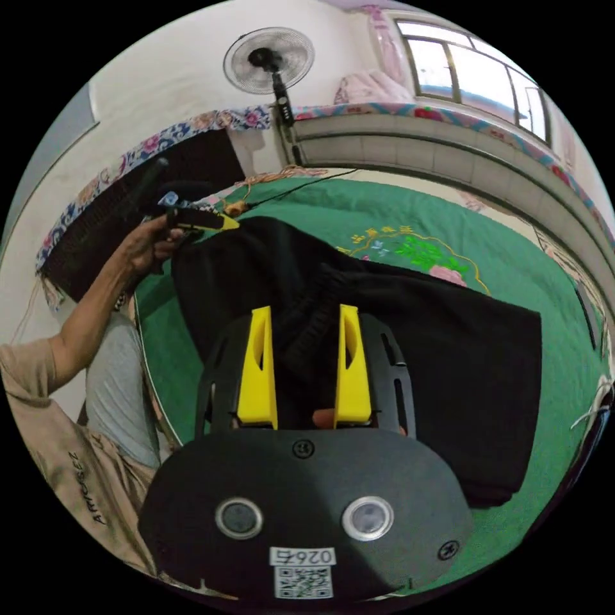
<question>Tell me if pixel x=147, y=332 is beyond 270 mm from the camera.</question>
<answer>yes</answer>
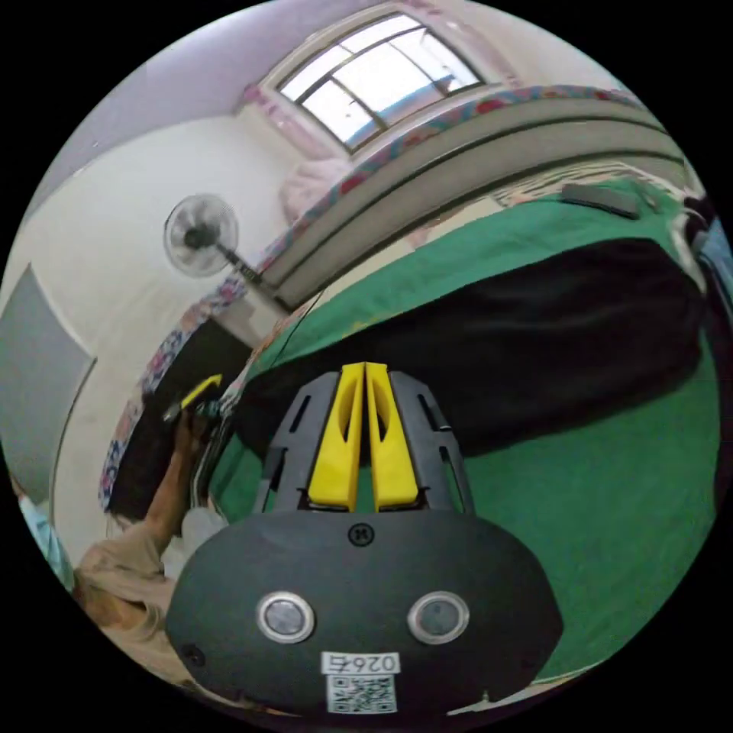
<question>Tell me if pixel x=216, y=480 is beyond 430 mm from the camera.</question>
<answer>yes</answer>
